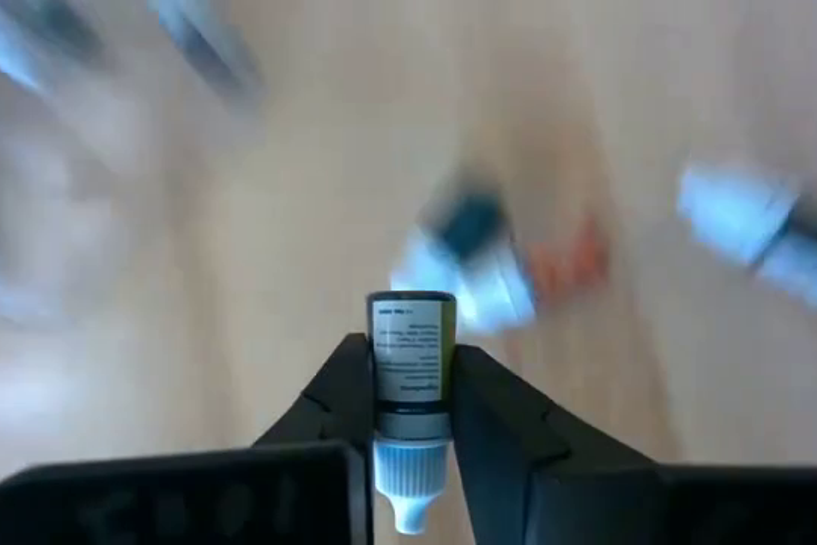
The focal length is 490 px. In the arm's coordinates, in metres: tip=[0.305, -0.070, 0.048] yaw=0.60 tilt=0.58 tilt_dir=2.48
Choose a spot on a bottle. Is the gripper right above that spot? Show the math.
Bottle: at (412, 364)
Spot straight below the gripper: (444, 366)
Gap right in the picture ≈ -0.001 m
Gap up in the picture ≈ -0.001 m
Picture right, in the arm's axes = (cos(yaw), sin(yaw)) = (cos(0.60), sin(0.60)) = (0.825, 0.565)
Picture up, in the arm's axes = (-sin(yaw), cos(yaw)) = (-0.565, 0.825)
Move = gap right * picture right + gap up * picture up = -0.001 * (0.825, 0.565) + (-0.001) * (-0.565, 0.825) = (0.000, -0.001) m
Goal = tip + move = (0.305, -0.070) + (0.000, -0.001) = (0.305, -0.071) m
Length of the move = sqrt(0.000^2 + (-0.001)^2) = 0.001 m
Lined up (within 0.02 m)? 0.001 < 0.02, so yes
